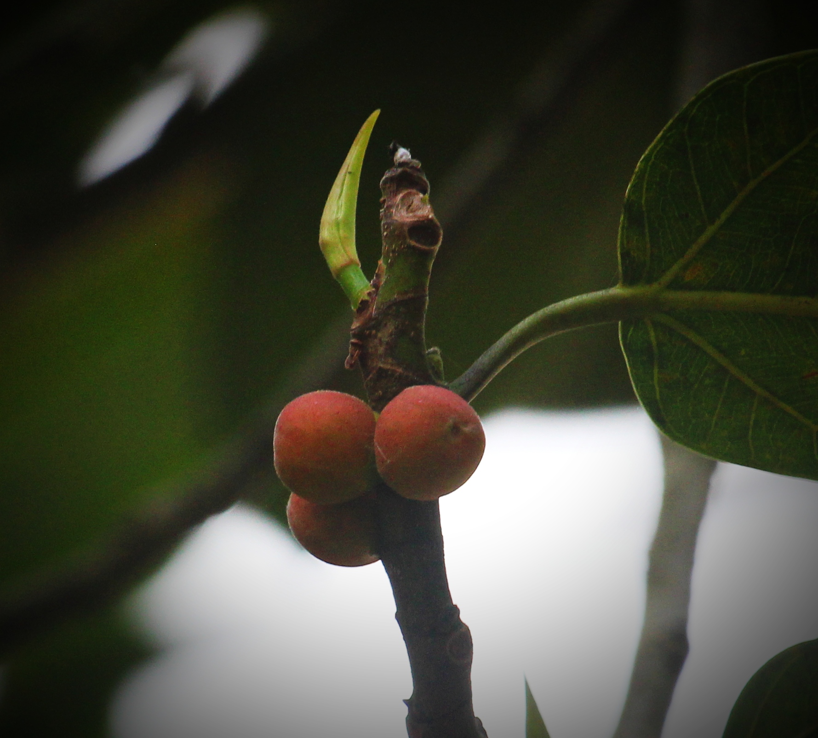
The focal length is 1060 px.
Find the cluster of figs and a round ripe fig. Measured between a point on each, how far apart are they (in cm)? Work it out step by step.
Cluster of figs: at (366, 453), depth: about 13.6 cm
Round ripe fig: at (428, 442), depth: about 12.9 cm
Difference in the image plane: about 0.8 cm
Depth difference = 13.6 - 12.9 = 0.7 cm
Total distance = sqrt(difference in the image plane^2 + depth difference^2) = sqrt(0.8^2 + 0.7^2) = 1.1 cm
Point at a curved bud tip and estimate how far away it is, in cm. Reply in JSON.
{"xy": [344, 219], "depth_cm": 15.3}
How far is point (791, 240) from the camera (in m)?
0.155
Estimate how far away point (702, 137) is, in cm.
15.3
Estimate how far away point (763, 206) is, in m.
0.155
